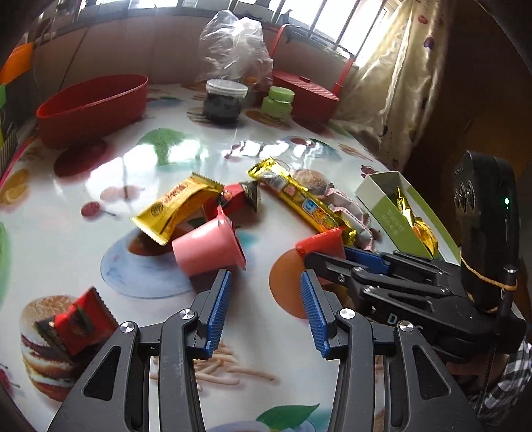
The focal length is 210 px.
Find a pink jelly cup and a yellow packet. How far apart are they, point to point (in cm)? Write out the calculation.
Pink jelly cup: at (211, 246), depth ≈ 12.1 cm
Yellow packet: at (268, 171), depth ≈ 21.8 cm
Difference in the image plane ≈ 8.0 cm
Depth difference = 21.8 − 12.1 = 9.7 cm
Distance = √(difference in the image plane² + depth difference²) = √(8.0² + 9.7²) = 12.6 cm
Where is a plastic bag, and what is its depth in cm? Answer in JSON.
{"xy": [231, 48], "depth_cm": 28.4}
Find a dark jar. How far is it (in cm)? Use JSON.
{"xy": [222, 105], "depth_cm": 28.6}
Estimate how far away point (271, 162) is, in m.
0.227
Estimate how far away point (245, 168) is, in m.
0.238
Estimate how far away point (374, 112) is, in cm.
67.4
